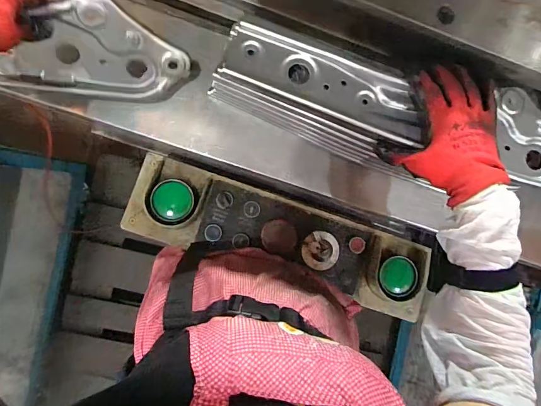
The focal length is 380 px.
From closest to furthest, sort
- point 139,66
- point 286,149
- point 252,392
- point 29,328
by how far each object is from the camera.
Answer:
point 252,392
point 139,66
point 286,149
point 29,328

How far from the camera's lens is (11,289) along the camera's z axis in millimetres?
1292

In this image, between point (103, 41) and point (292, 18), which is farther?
point (292, 18)

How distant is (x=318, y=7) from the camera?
49.8cm

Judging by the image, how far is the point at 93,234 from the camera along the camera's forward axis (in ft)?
4.612

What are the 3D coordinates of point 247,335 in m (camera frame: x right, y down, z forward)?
(-0.018, 0.106, 0.301)

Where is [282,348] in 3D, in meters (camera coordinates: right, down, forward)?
(0.010, 0.114, 0.296)

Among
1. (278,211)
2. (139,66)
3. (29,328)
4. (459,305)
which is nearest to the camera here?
(459,305)

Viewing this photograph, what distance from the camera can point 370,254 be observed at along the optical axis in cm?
68.7

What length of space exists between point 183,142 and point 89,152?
100.7cm

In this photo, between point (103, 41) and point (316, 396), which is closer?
point (316, 396)

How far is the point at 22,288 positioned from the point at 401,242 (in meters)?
1.281

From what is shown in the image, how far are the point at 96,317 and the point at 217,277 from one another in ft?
3.852

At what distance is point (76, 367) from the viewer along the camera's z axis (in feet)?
4.634

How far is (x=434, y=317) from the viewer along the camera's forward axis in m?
0.422

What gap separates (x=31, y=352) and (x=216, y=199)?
1174 mm

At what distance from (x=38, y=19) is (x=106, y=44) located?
6.9 centimetres

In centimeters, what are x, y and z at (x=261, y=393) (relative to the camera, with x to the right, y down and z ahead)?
(-0.6, 12.9, 25.4)

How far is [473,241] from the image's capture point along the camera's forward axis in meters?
0.379

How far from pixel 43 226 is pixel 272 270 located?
1065 millimetres

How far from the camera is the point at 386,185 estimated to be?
553mm

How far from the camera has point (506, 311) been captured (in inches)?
14.74

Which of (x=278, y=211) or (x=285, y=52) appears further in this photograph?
(x=278, y=211)
